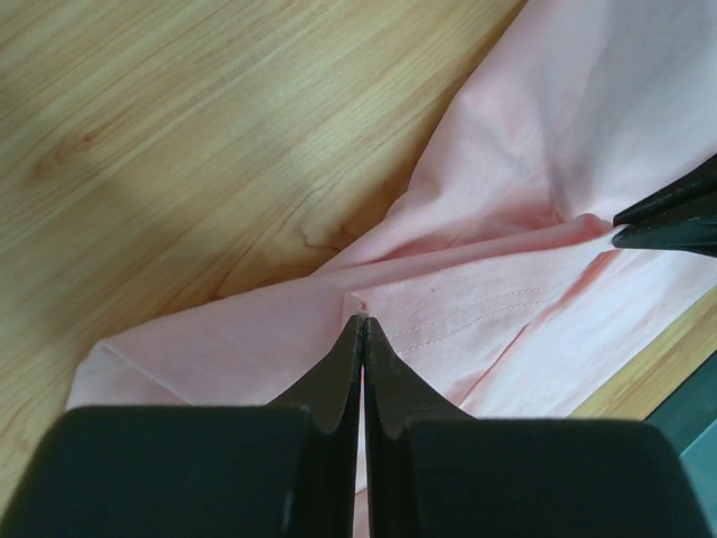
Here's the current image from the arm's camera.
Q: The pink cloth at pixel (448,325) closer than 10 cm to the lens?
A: nope
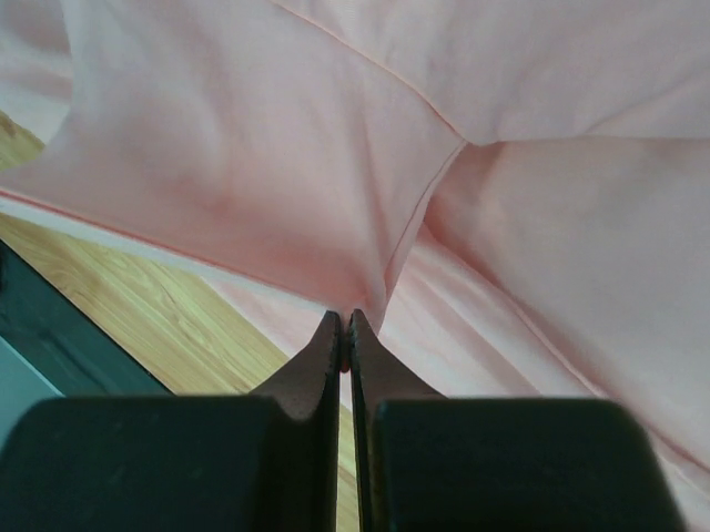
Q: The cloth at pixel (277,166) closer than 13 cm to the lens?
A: nope
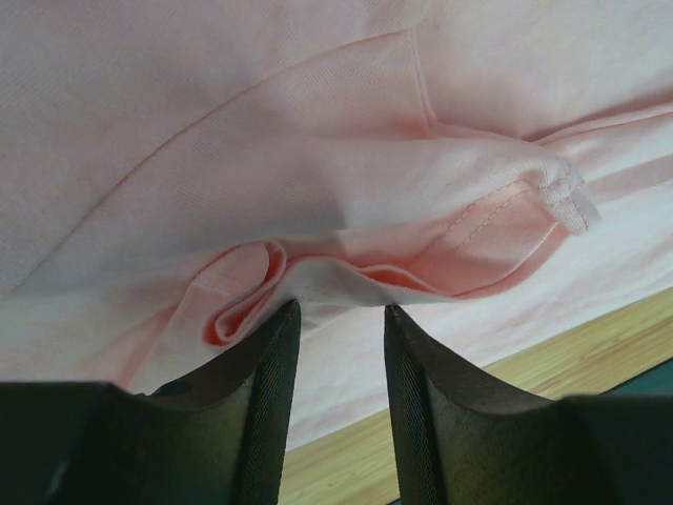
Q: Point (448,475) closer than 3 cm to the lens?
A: nope
